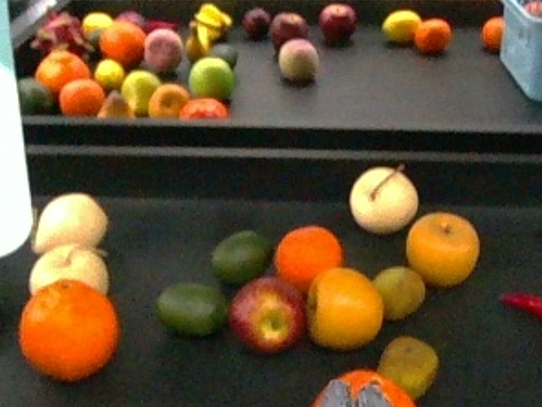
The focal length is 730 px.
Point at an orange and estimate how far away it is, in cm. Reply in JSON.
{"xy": [70, 325], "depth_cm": 69.9}
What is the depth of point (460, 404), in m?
0.71
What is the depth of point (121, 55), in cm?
152.6
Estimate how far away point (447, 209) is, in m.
1.04
